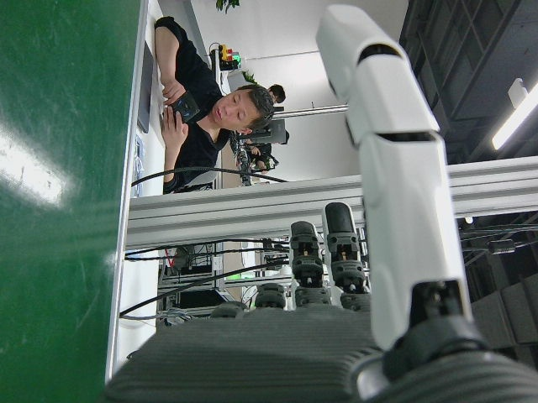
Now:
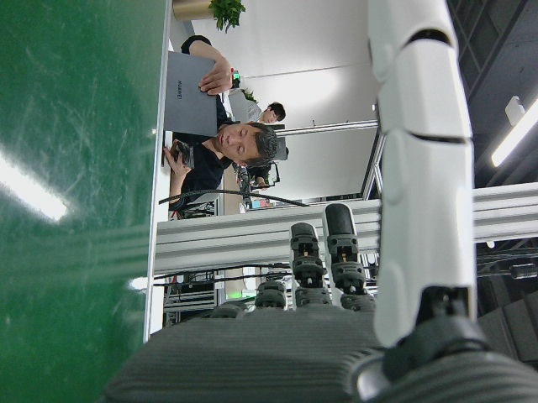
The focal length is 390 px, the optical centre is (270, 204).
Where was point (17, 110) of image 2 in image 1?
out of view
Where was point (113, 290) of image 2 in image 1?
[73, 264]
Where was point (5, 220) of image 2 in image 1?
out of view
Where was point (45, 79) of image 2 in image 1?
out of view
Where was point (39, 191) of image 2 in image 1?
out of view
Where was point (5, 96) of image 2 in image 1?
out of view
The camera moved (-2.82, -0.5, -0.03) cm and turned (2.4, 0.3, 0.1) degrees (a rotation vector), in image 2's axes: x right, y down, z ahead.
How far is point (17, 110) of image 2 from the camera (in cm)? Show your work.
In image 1: out of view, so can't triangulate
Depth by eye ≈ 16.4 cm
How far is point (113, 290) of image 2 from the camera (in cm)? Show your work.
In image 1: (73, 264)
Lens distortion: small
With the camera's turn undone = (73, 264) rotated by (-2.4, -0.3, -0.1) degrees = (69, 281)
Disparity in x = 69 − 113 = -44 px
Pixels from centre = 69 − 270 = -201 px
Depth = (focal length × move right − pixels from centre × move ahead) / disparity = (390 × (-2.82) − (-201) × (-0.03)) / (-44) = (-1099.8 − 6.03) / (-44) = -1105.83 / (-44) = 25.1 cm
